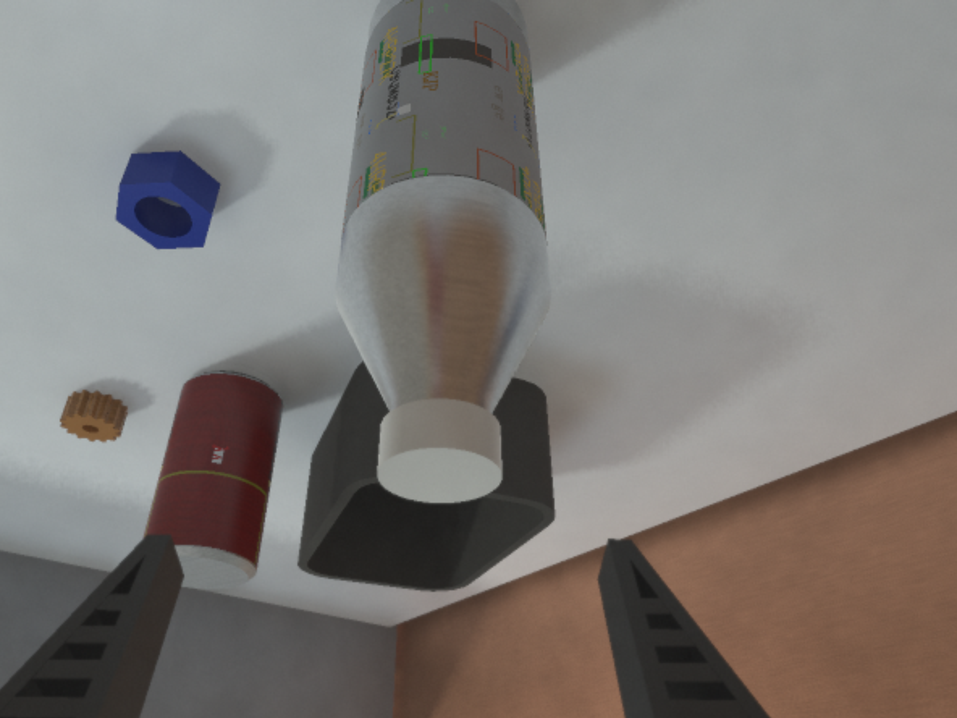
1. Tell me whether the bottle at (443,236) is left or right of the end effector.
Right
2. How far in the gripper's pointing direction does the nut at (159,214) lie beyond the fingertips?
8.7 in
3. The bottle at (443,236): how far in front of the fingers, along the direction the hand points?
2.8 in
4. How far into the scene is the bin at (413,529), counting from the camera?
22.5 in
5. The can at (219,477) or the gear at (94,416) — which is the hand nearer to?
The can
6. How far must the arm move sideways so the gripper is aligned with the nut at (159,214)?
Left: 4.7 in
7. In which direction and by how much should the end effector translate sideways to align with the spot at pixel (92,5)?
Left: 4.5 in
